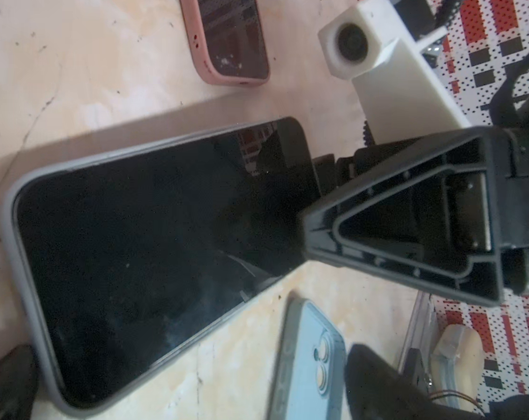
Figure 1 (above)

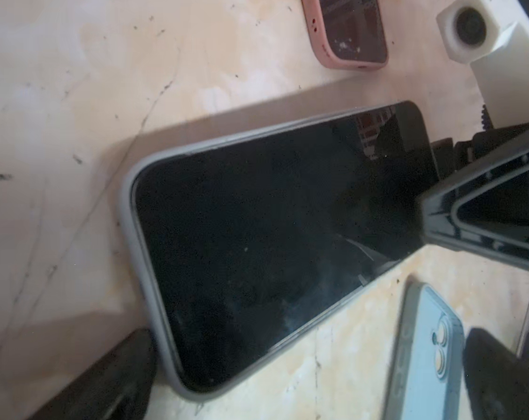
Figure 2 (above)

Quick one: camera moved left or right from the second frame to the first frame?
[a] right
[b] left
a

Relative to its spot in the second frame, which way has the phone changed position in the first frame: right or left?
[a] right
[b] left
b

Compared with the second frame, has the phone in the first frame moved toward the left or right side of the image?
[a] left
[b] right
a

